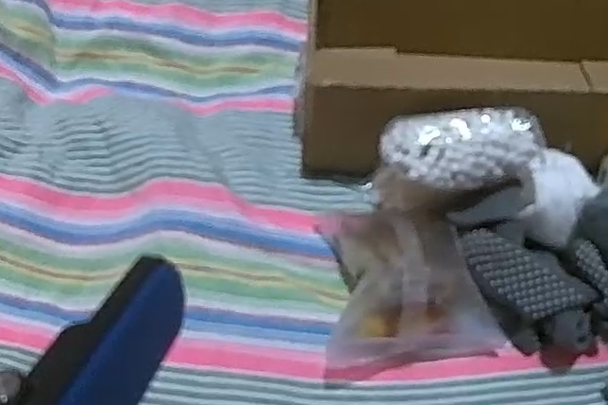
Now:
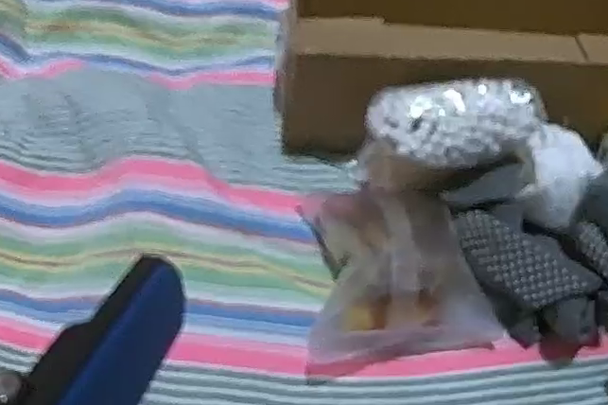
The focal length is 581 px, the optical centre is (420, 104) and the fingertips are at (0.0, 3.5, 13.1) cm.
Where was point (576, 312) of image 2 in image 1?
[573, 323]
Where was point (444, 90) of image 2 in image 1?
[451, 119]
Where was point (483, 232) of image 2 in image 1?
[487, 248]
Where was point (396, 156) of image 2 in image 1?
[407, 180]
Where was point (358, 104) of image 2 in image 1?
[372, 132]
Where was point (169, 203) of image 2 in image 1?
[196, 222]
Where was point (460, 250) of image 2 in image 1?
[466, 265]
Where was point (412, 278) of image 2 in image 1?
[422, 290]
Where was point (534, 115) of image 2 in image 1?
[534, 142]
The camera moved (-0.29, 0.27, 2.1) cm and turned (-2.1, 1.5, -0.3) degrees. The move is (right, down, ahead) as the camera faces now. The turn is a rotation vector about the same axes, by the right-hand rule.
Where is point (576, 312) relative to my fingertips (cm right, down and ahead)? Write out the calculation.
Same point in image 1: (573, 323)
Lens distortion: noticeable, but triangulation still works here
Corrected for the turn = (573, 323) rotated by (2.1, -1.5, 0.3) degrees = (554, 298)
Shift in x = 554 − 576 = -22 px
Pixels from centre = 554 − 420 = 134 px
Depth = (focal length × move right − pixels from centre × move ahead) / shift = (581 × (-0.29) − 134 × 2.1) / (-22) = (-168.49 − 281.4) / (-22) = -449.89 / (-22) = 20.4 cm
Right of the camera ≈ 5.9 cm
Down from the camera ≈ 7.9 cm
From the fingertips = (right, down, depth) − fingertips = (5.9, 7.9, 20.4) − (0.0, 3.5, 13.1) = (5.9, 4.4, 7.3) cm
Between the fingers? no
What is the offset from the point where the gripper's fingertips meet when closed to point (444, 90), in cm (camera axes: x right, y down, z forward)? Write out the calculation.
Same point in image 1: (451, 119)
Lens distortion: small
Corrected for the turn = (451, 119) rotated by (2.1, -1.5, 0.3) degrees = (436, 98)
Shift in x = 436 − 444 = -8 px, too small to triangulate
Estimated depth ≈ 23.0 cm
Right of the camera = (x − centre x) × depth / focal length = (444 − 420) × 23.0 / 581 = 1.0 cm
Down from the camera = (y − centre y) × depth / focal length = (90 − 104) × 23.0 / 581 = -0.6 cm
From the fingertips = (right, down, depth) − fingertips = (1.0, -0.6, 23.0) − (0.0, 3.5, 13.1) = (1.0, -4.1, 9.9) cm
Between the fingers? no
